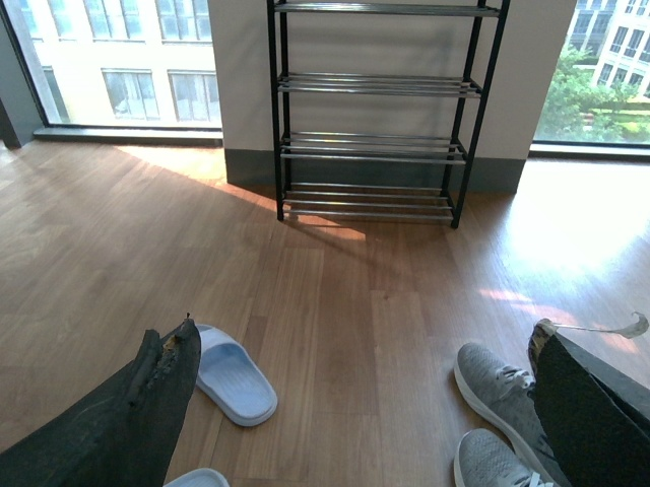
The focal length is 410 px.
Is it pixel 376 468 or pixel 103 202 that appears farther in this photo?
pixel 103 202

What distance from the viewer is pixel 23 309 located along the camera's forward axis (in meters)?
0.813

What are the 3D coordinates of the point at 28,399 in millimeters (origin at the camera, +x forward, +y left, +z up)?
(644, 473, -240)

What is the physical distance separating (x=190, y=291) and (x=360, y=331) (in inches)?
14.62

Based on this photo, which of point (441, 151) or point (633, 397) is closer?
point (633, 397)

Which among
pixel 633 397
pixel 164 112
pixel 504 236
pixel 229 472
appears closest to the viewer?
pixel 633 397

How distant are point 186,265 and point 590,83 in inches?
63.51

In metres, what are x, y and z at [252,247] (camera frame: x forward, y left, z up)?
(1.026, 0.182, 0.005)

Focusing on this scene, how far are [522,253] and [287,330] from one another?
639 millimetres

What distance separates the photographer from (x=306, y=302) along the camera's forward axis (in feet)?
2.778

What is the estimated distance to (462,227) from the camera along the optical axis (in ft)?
3.735

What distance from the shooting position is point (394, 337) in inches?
30.24

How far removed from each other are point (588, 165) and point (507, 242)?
32.01 inches

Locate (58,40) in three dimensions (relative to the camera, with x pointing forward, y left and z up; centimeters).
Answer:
(157.9, 104.4, 82.1)

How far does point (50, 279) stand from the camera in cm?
89.6

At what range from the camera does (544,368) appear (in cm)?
9.1

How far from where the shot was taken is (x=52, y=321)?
2.590 ft

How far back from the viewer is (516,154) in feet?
4.211

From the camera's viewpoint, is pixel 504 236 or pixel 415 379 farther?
pixel 504 236

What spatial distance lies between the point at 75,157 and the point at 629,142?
7.214ft

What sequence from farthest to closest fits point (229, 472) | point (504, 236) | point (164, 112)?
point (164, 112)
point (504, 236)
point (229, 472)

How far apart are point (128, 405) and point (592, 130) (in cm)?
197.0

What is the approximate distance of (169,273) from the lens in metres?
0.924
